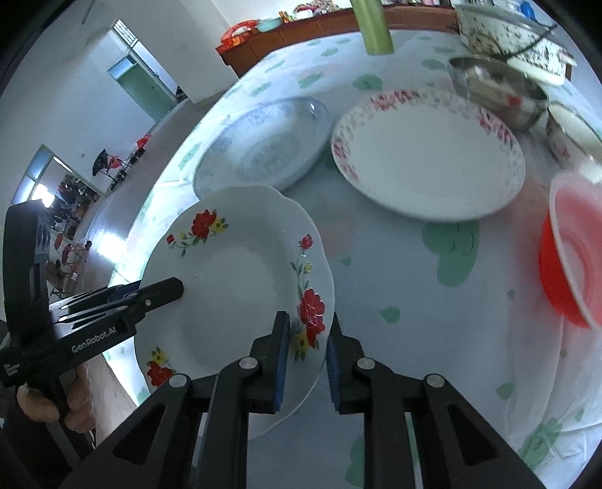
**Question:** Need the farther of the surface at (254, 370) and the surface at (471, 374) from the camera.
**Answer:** surface at (471, 374)

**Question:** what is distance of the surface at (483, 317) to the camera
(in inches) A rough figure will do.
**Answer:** 4

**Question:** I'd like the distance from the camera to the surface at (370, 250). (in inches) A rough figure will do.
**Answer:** 6

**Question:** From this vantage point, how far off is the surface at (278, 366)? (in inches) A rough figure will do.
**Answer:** 3

